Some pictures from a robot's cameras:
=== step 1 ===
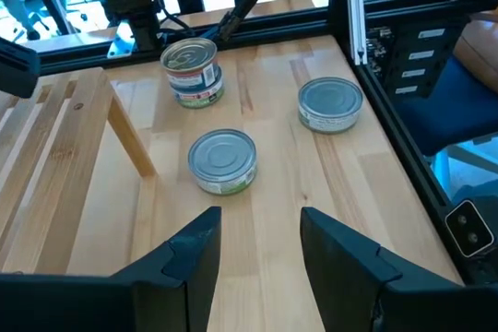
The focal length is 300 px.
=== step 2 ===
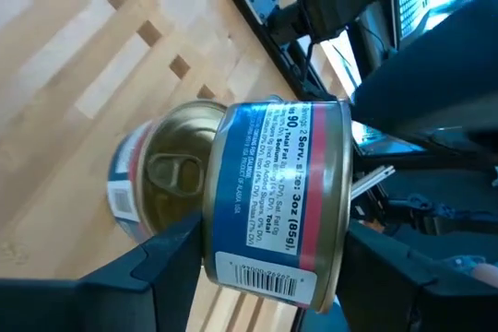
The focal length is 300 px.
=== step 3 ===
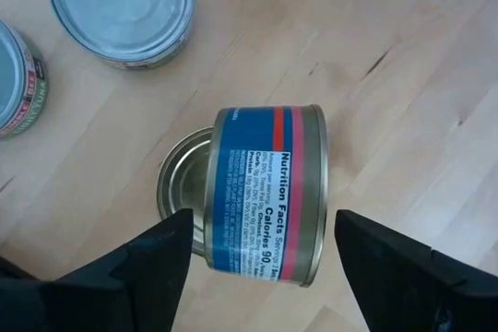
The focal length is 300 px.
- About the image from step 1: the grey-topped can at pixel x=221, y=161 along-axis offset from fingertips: 249 mm
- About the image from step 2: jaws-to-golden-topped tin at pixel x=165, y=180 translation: Left 40 mm; up 3 mm; forward 33 mm
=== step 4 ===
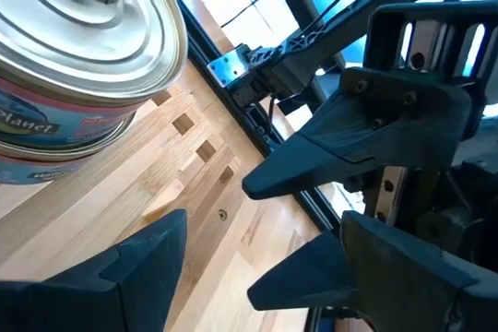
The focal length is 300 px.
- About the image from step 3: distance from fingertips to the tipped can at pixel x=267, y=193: 11 mm
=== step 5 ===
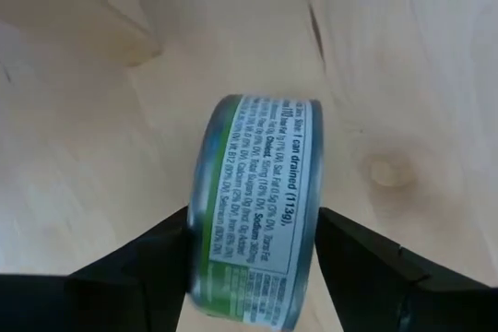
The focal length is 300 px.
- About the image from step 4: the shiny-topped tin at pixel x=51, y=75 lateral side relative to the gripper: Left
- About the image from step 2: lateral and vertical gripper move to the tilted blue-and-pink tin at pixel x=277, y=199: Right 4 mm; up 18 mm
